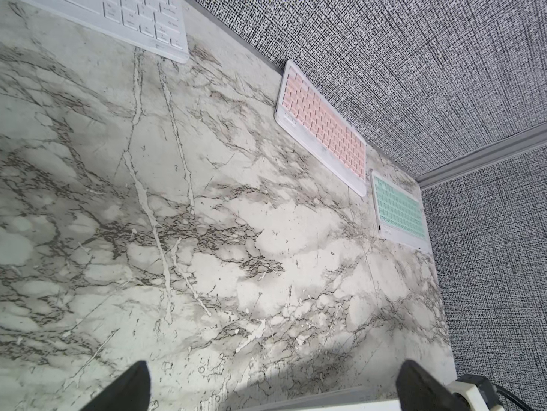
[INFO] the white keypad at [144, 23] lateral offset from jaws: Left 6 inches
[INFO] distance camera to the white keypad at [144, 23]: 11 inches
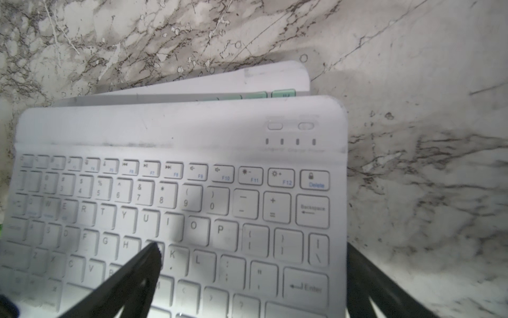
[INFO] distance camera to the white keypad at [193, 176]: 4 inches
